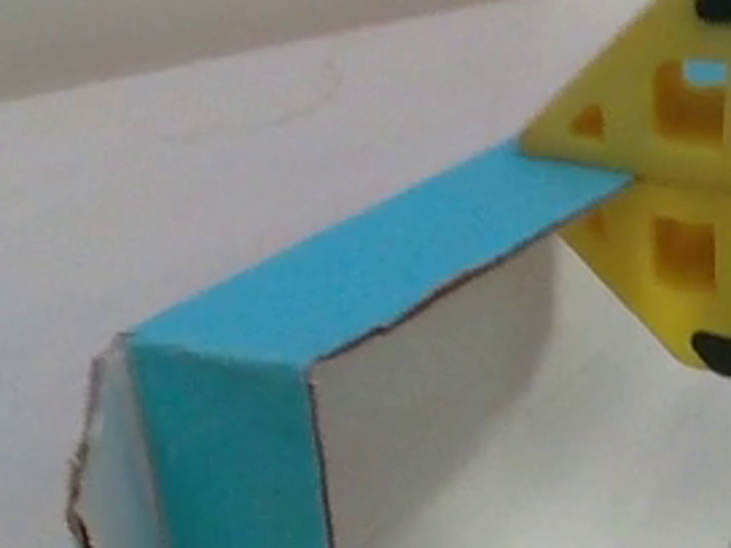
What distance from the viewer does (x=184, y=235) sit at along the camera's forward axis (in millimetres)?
378

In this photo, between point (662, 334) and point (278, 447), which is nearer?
point (278, 447)

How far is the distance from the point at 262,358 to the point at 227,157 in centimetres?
34.1

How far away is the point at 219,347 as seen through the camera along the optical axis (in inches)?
3.76

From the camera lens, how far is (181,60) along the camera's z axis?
52.3cm

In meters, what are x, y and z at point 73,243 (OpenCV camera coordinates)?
(-0.099, -0.010, 0.368)

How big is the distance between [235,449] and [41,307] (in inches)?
10.13

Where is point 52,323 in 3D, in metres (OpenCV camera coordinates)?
(-0.096, 0.016, 0.330)

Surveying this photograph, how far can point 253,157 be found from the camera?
1.408 ft

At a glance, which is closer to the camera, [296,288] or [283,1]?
[296,288]

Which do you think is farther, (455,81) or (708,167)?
(455,81)

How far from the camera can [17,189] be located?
15.53 inches

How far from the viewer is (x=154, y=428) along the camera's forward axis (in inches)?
3.94

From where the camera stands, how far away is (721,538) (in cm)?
26.6

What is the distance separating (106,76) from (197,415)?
1.413 feet

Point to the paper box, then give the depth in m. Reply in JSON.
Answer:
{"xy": [232, 439], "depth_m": 0.096}

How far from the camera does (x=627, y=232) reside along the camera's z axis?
5.37 inches

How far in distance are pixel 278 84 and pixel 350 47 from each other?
6.1cm
